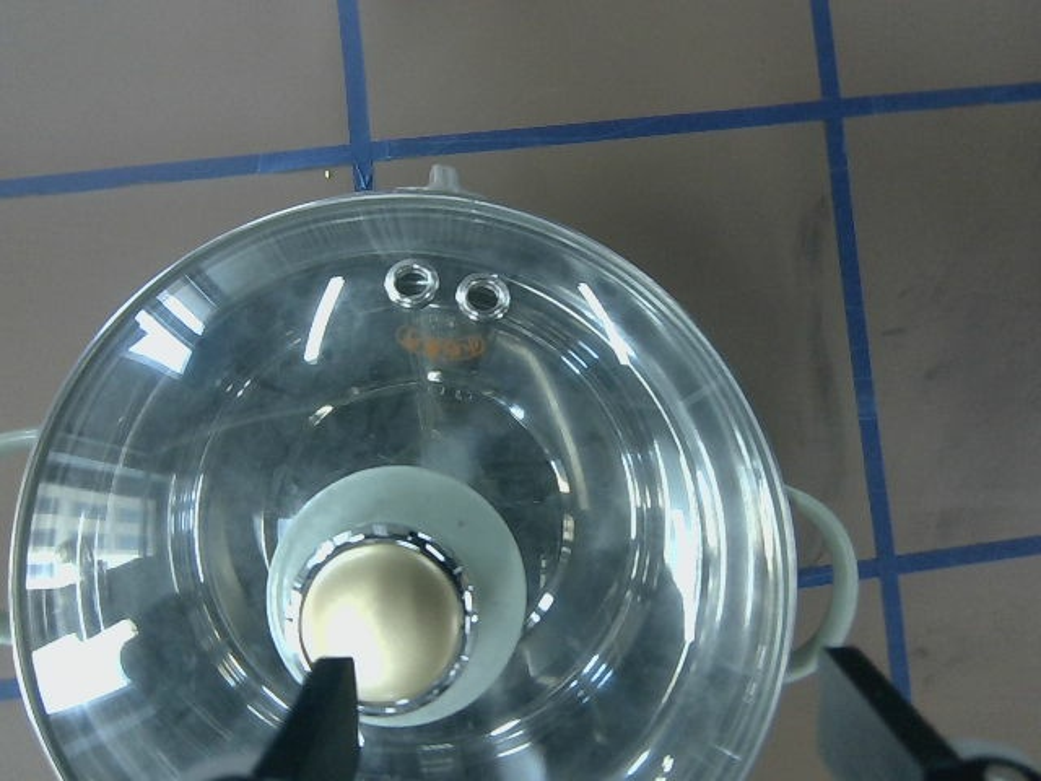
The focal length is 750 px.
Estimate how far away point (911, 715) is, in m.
0.117
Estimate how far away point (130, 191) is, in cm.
36.6
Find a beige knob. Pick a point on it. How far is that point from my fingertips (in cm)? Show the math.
Where the fingertips would meet: at (581, 668), depth ≈ 16.0 cm
Beige knob: at (381, 619), depth ≈ 17.6 cm
Ahead = object depth - fingertip depth = 17.6 - 16.0 = 1.6 cm
Right of the fingertips ≈ -4.6 cm
Down from the fingertips ≈ -0.5 cm
Distance = sqrt(ahead^2 + right^2 + down^2) = sqrt(1.6^2 + (-4.6)^2 + (-0.5)^2) = 4.9 cm
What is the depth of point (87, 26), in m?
0.366
